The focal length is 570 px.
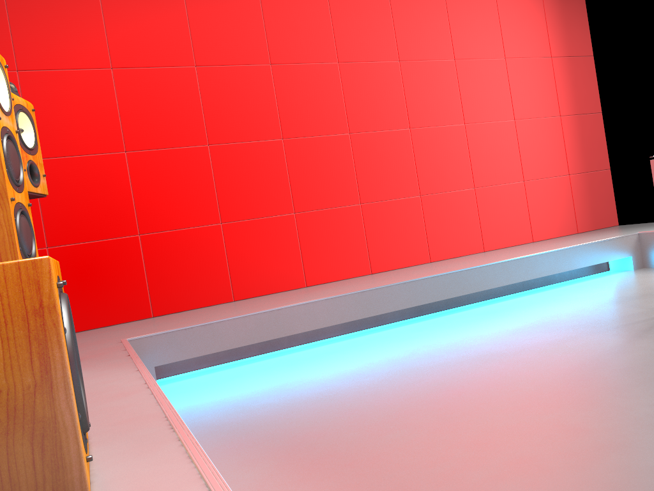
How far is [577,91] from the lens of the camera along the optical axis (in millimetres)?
4860

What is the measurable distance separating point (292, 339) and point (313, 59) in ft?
6.41

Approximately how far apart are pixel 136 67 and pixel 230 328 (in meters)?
1.75

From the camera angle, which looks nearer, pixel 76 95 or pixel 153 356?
pixel 153 356

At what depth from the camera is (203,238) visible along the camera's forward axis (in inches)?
139

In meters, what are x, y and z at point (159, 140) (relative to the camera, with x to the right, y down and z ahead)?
(-1.02, -0.64, 3.45)

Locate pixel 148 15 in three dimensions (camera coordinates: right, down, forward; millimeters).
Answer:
(-1091, -1407, 3460)

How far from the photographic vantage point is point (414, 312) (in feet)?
11.2

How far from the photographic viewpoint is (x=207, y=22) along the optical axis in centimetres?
360

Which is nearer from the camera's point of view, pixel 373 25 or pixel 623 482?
pixel 623 482

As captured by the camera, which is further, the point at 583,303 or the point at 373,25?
the point at 373,25

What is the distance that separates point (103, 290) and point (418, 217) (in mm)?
2204

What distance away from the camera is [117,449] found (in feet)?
3.40

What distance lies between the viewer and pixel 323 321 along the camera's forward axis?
2962 millimetres

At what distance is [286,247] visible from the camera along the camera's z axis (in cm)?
374

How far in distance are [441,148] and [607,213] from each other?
1.77 meters

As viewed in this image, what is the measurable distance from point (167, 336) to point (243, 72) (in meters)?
1.88

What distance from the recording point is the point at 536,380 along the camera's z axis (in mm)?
1851

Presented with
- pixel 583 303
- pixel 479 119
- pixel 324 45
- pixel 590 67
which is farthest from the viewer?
pixel 590 67

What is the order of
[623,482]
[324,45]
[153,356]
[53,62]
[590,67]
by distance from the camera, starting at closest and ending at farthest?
1. [623,482]
2. [153,356]
3. [53,62]
4. [324,45]
5. [590,67]

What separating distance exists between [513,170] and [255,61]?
87.2 inches

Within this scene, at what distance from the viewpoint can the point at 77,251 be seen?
128 inches

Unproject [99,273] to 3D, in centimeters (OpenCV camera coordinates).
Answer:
(-132, 16, 328)
